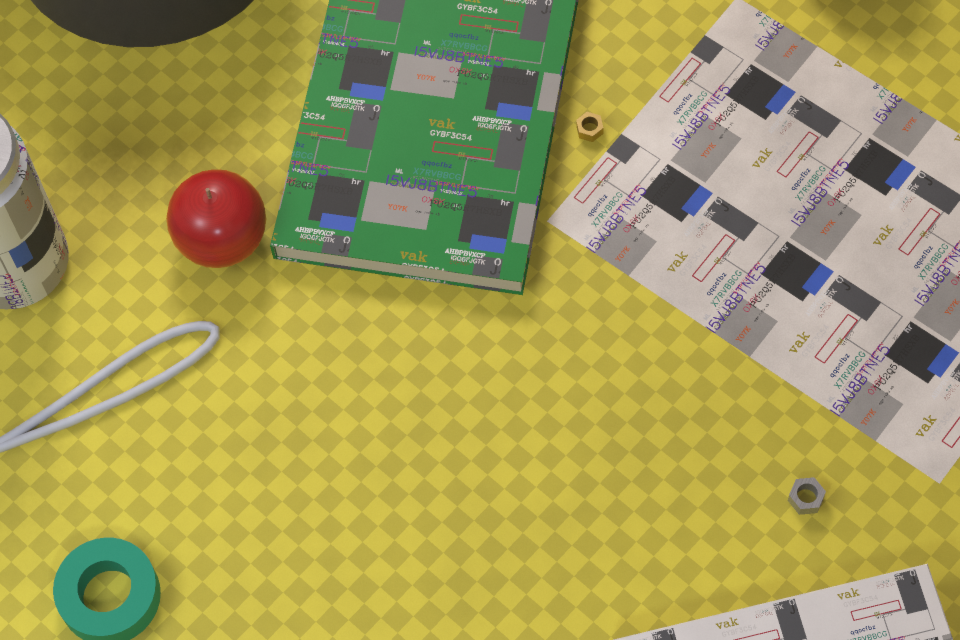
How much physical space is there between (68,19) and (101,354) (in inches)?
9.39

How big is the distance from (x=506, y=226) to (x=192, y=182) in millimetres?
198

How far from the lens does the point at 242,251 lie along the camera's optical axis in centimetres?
144.8

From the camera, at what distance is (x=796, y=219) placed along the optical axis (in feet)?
4.85

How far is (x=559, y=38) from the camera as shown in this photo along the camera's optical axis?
1519 millimetres

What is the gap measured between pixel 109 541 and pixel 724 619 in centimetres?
36.7

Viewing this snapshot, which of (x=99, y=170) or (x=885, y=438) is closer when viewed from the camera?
(x=885, y=438)

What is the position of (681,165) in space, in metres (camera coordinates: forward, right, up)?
(1.498, 0.130, 0.100)

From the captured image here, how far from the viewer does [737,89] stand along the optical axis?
1.52 m

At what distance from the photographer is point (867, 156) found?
1496 millimetres

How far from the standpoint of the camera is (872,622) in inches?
52.07

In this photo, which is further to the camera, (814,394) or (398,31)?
(398,31)

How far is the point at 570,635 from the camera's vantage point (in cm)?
136.9

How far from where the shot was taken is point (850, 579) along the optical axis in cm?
137.8

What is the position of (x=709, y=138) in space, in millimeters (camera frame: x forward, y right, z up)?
(1505, 149, 118)

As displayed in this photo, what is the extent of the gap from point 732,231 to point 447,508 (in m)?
0.26
